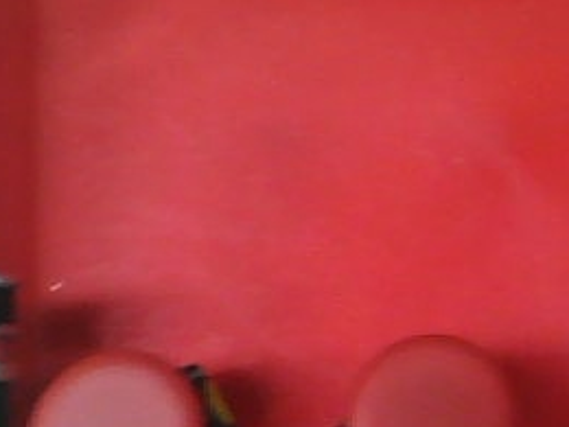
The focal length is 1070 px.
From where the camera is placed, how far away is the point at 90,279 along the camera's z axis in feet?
1.059

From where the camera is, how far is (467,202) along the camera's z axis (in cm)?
32.4

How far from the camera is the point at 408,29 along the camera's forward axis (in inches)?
13.40

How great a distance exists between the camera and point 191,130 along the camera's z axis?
33.5cm

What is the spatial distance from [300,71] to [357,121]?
2.4cm

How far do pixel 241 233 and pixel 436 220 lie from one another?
59 mm

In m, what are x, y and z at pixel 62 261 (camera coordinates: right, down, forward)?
(-0.066, 0.014, 0.324)

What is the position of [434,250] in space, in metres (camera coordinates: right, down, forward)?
(0.045, 0.011, 0.321)

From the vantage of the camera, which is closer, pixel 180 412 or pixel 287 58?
pixel 180 412

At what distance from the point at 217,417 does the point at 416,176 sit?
0.336 ft

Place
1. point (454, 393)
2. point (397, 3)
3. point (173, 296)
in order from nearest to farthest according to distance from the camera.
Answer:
point (454, 393), point (173, 296), point (397, 3)

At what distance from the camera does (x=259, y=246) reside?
1.063 ft

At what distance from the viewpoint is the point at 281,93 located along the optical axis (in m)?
0.337

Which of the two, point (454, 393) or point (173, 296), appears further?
point (173, 296)

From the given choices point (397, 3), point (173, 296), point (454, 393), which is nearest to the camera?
point (454, 393)

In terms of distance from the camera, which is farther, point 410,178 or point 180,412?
point 410,178

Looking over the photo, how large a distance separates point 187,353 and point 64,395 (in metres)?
0.079

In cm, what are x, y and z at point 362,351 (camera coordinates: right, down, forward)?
(2.3, 4.0, 31.4)

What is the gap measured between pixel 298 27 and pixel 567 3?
0.279 feet

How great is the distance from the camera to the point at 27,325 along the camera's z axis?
31.8 cm

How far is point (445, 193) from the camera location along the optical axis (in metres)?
0.326

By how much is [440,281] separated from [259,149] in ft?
0.225

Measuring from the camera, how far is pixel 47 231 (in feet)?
1.068
